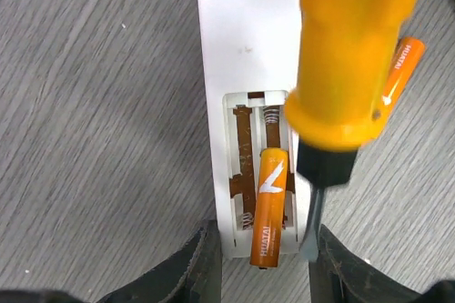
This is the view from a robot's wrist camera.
The screwdriver at pixel (356, 7), when compared with the orange battery at pixel (268, 217) in the photo, sits on the right.
versus the orange battery at pixel (268, 217), the screwdriver at pixel (356, 7) in camera depth: closer
Vertical direction of the orange battery at pixel (268, 217) from the screwdriver at pixel (356, 7) in the frame: down
